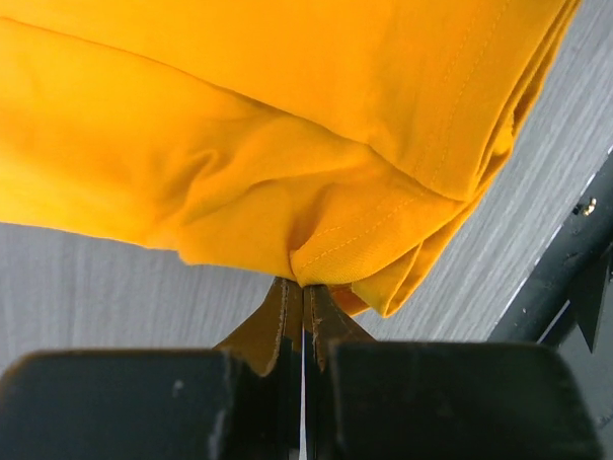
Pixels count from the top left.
The point at 449,292 — depth?
A) 0.117 m B) 0.211 m
Answer:
B
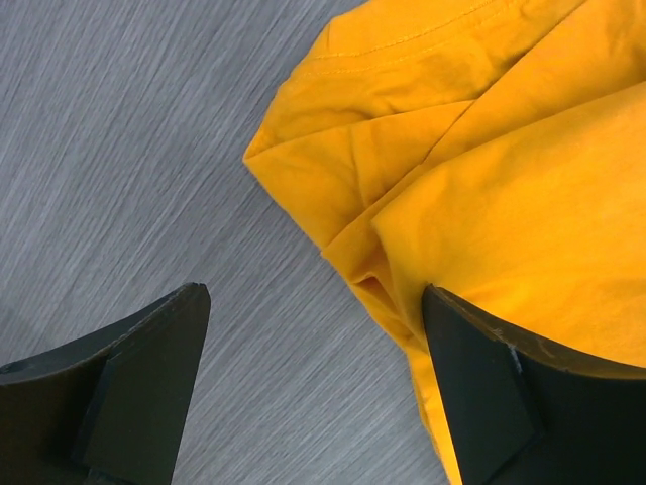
The point at 623,377 — depth?
A) 0.087 m B) 0.061 m
Answer:
B
